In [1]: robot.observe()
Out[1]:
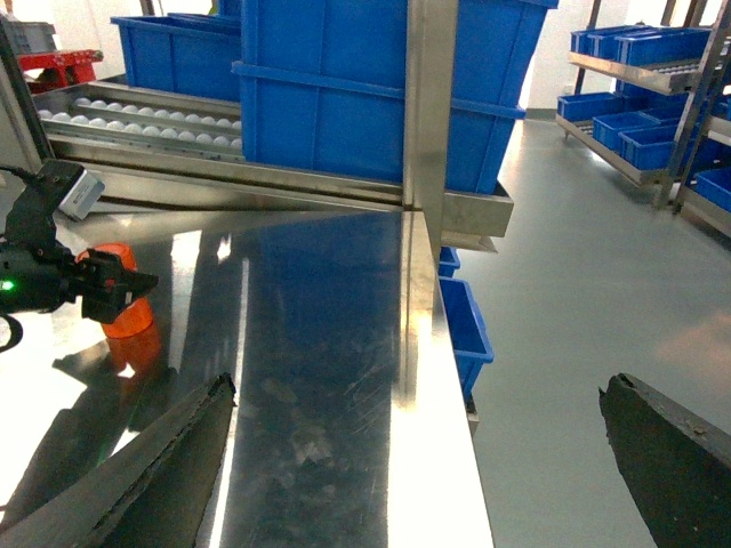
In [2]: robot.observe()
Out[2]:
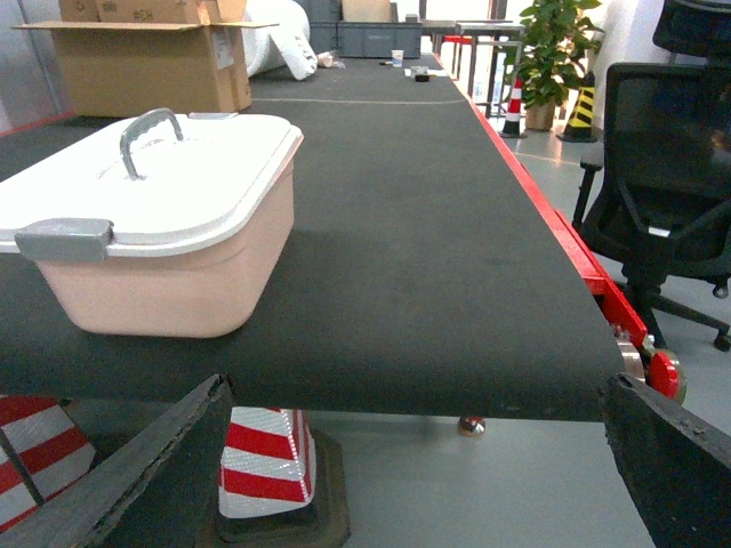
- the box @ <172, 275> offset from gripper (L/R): Left by 193 mm.
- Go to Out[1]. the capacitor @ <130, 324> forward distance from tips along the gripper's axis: 289 mm.
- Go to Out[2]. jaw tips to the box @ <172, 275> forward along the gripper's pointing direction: 277 mm.
